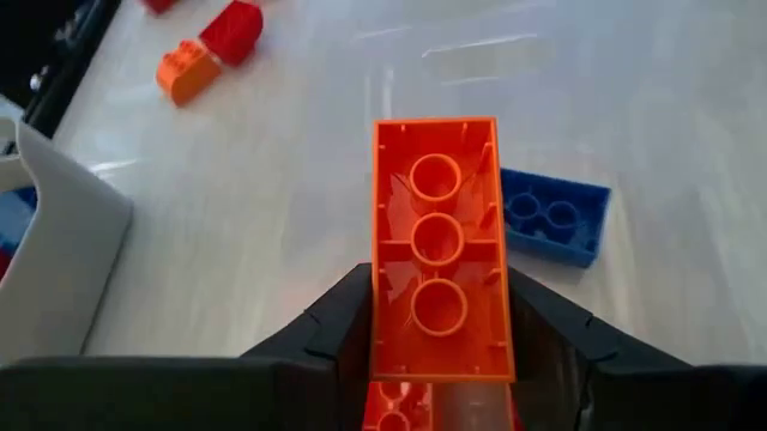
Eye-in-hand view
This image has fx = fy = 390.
So how far away from us is the orange block located at <189, 70> in this picture? A rough figure will do. Answer in a sentence.
Measured from the camera, the orange block located at <189, 70> is 30 cm away.
narrower than 3 cm, the orange block located at <189, 70>? Return a boolean.
False
distance from camera to the red block located at <230, 35>? A rough figure will do. Answer in a sentence.
Seen from the camera, the red block located at <230, 35> lies at a depth of 30 cm.
